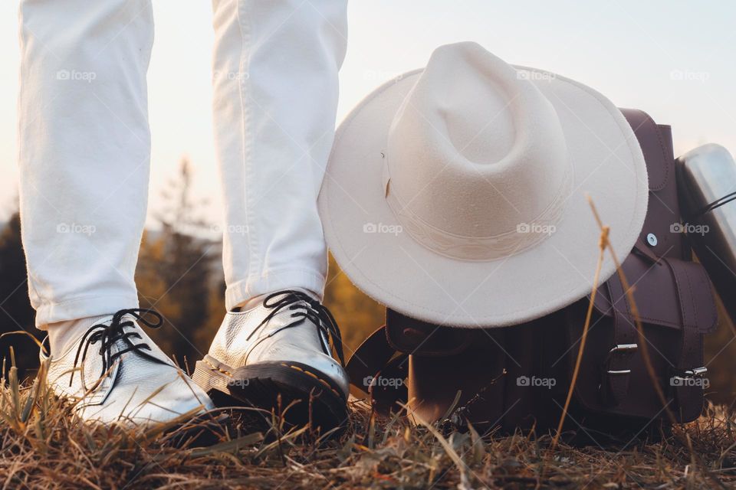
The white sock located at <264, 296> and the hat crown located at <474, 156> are 11.0 inches apart.
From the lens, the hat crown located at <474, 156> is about 43.5 inches away.
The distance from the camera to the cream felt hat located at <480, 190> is 42.5 inches.
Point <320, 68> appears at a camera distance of 47.2 inches.
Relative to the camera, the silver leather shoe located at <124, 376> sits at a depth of 39.6 inches.
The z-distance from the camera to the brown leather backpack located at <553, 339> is 45.4 inches.
